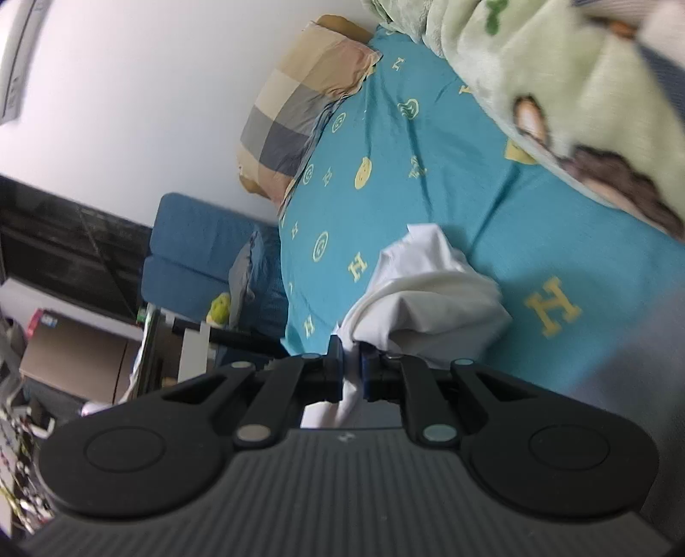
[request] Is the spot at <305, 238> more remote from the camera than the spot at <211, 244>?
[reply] no
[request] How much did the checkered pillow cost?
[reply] The photo can't tell me what the pillow cost.
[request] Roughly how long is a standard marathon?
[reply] A marathon is about 42.2 km long.
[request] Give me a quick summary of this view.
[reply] A black gripper is in front of a bed with patterned bedding in a room, with a blue seat and some clutter off to the left.
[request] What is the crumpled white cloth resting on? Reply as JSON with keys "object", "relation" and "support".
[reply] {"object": "white cloth", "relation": "on", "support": "teal bed sheet"}
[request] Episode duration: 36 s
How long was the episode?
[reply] 36 s
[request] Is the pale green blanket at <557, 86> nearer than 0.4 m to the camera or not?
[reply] yes
